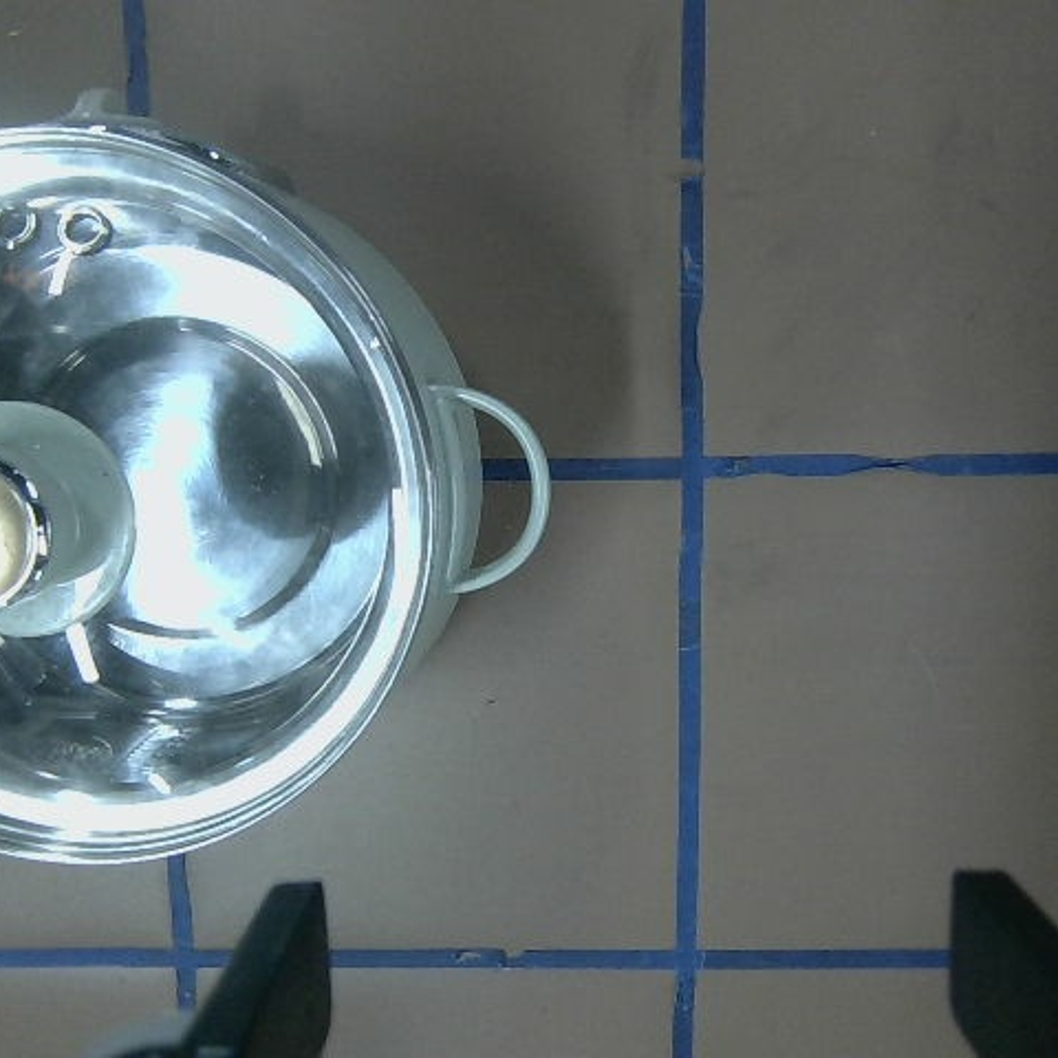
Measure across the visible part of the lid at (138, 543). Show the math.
Actual size ≈ 23.5 cm
Opposite edges: (138, 133), (138, 856)
Size in the image = 856 - 133 = 723 px
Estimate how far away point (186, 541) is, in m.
0.406
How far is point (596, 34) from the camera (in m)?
0.436
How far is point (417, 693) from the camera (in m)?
0.472
